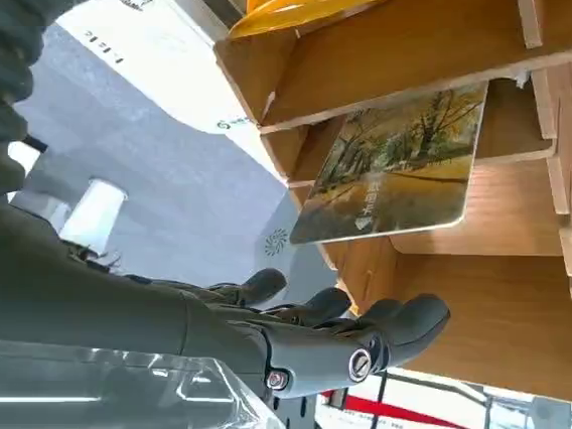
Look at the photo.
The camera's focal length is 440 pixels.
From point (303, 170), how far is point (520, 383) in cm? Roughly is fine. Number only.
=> 13
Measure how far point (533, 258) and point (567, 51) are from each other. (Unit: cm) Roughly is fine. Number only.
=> 14
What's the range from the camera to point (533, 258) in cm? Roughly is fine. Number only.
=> 20
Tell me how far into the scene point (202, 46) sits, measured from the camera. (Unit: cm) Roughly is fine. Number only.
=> 21
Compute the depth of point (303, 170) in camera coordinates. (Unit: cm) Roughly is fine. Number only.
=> 18
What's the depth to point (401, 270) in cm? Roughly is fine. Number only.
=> 24
